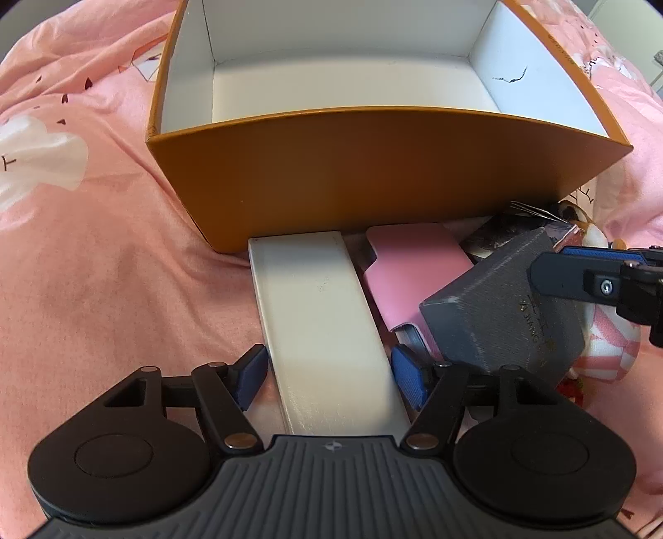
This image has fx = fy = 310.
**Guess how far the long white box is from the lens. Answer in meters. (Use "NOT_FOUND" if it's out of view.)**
Approximately 0.160 m

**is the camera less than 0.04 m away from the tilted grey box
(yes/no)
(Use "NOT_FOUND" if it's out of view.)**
No

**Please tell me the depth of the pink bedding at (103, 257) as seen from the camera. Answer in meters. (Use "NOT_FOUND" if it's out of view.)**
Approximately 0.133 m

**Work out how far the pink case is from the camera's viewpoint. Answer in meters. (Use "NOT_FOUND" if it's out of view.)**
Approximately 0.174 m

